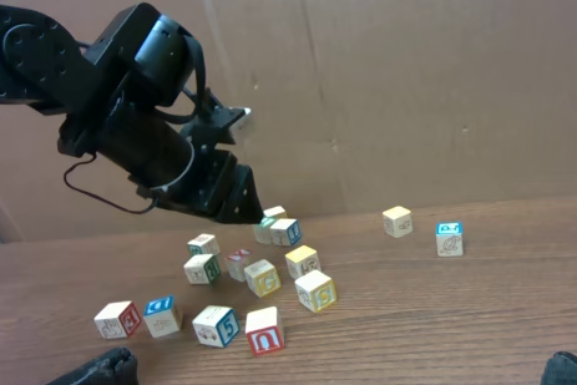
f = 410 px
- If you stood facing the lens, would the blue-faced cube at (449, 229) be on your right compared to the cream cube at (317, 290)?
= no
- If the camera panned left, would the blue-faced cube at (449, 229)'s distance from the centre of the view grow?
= yes
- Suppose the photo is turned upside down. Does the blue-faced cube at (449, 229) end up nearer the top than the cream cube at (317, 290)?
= no
